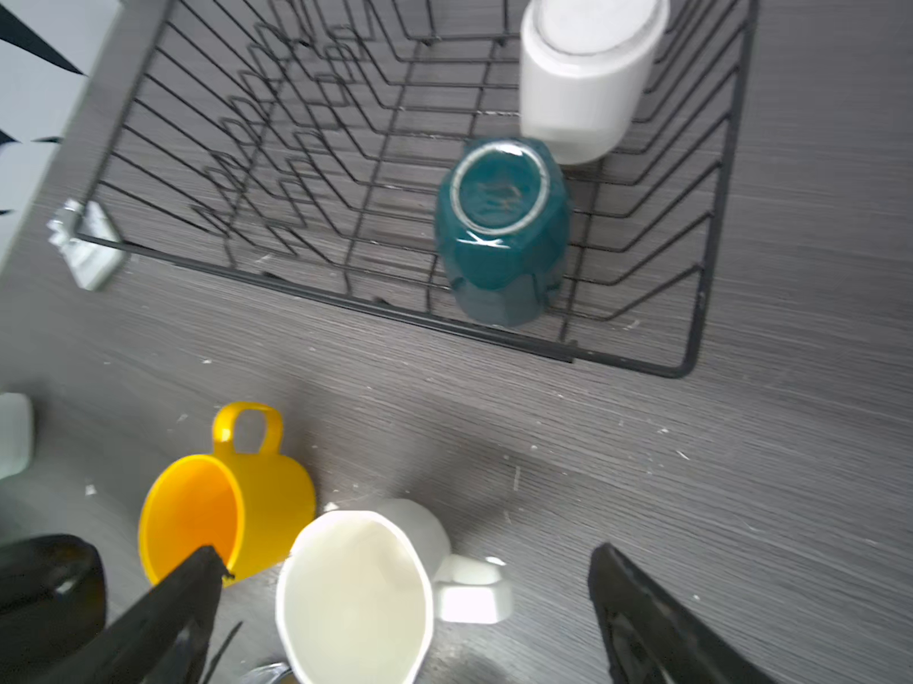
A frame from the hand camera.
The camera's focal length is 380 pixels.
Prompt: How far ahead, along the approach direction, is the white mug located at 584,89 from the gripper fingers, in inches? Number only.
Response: 8

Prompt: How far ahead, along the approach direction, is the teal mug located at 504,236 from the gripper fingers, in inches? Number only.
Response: 5

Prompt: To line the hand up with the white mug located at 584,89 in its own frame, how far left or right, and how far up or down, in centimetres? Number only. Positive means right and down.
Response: (11, -11)

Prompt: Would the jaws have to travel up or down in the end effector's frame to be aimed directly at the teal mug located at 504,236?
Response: up

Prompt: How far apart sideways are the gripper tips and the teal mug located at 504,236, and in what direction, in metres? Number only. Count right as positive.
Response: 0.05

